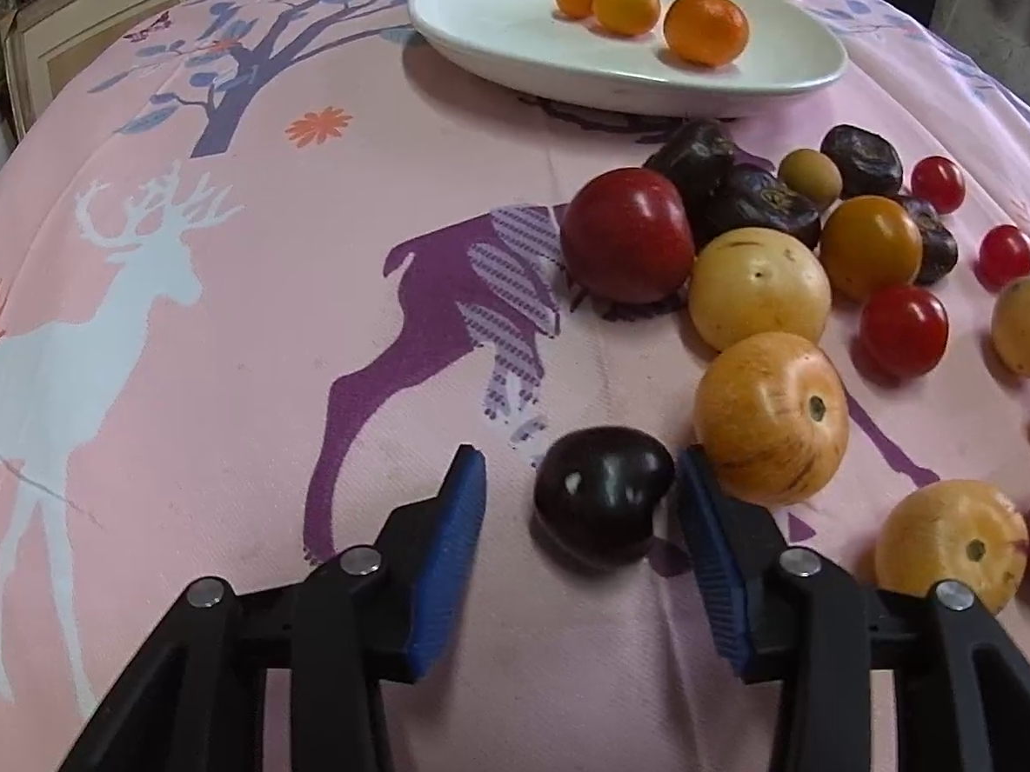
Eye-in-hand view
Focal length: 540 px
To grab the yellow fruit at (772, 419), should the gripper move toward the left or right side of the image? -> right
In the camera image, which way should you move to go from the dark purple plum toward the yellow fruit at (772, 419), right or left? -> right
